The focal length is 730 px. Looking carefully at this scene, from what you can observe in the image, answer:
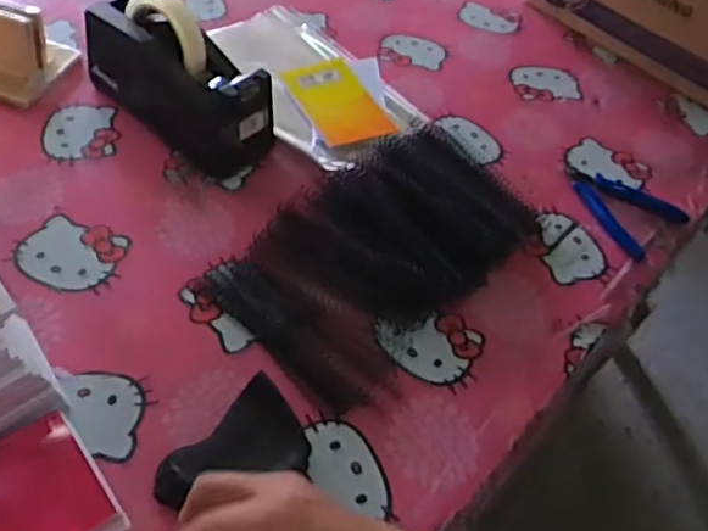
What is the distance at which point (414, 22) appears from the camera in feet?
3.028

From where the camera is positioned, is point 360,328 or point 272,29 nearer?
point 360,328

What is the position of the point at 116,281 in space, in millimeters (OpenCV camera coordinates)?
(-191, 12, 577)

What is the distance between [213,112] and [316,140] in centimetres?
12.6

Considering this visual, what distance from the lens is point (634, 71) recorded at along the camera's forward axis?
92.1cm

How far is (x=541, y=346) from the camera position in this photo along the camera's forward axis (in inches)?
24.55

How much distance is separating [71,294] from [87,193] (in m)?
0.116

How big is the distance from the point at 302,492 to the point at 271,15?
641mm

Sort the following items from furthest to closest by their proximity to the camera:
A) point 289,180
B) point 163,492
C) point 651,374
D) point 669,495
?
point 651,374
point 669,495
point 289,180
point 163,492

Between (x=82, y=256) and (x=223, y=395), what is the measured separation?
0.170 meters

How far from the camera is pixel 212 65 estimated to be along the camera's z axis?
26.04 inches

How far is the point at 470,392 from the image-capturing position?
22.79 inches

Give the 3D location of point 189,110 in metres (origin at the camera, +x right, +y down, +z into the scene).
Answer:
(-0.153, -0.145, 0.652)

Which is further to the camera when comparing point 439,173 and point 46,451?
point 439,173

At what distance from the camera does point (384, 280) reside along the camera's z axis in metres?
0.624

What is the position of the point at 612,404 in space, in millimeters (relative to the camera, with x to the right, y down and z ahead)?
(539, 282, 1687)

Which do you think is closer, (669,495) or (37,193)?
(37,193)

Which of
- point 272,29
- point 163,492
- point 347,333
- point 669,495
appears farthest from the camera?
point 669,495

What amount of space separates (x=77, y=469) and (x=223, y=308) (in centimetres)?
16.1

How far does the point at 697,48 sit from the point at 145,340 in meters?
0.702

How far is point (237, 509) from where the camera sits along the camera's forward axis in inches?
14.60

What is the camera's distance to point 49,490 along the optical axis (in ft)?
1.493

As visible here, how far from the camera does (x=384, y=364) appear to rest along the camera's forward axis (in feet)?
1.893
